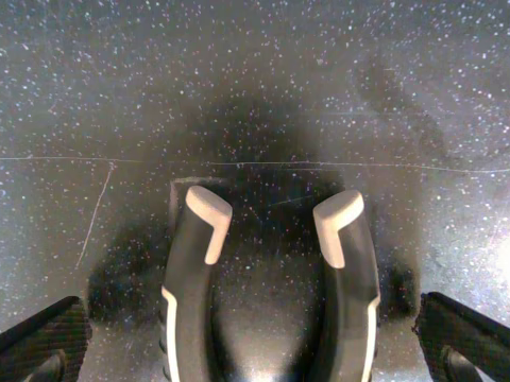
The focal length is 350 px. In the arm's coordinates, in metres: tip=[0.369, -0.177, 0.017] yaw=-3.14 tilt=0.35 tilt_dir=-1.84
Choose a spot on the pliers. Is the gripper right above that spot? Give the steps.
Pliers: pixel (344, 353)
Going straight down, the gripper lands at: (245, 311)
Gap right in the image: about 0.025 m
Gap up in the image: about -0.004 m
Image right, in the arm's axes = (cos(yaw), sin(yaw)) = (cos(-3.14), sin(-3.14)) = (-1.000, -0.002)
Image up, in the arm's axes = (-sin(yaw), cos(yaw)) = (0.002, -1.000)
Move = gap right * image right + gap up * image up = 0.025 * (-1.000, -0.002) + (-0.004) * (0.002, -1.000) = (-0.025, 0.004) m
Goal = tip + move = (0.369, -0.177) + (-0.025, 0.004) = (0.344, -0.173) m
Length of the move = sqrt((-0.025)^2 + 0.004^2) = 0.025 m
Lined up (within 0.02 m)? 0.025 >= 0.02, so no
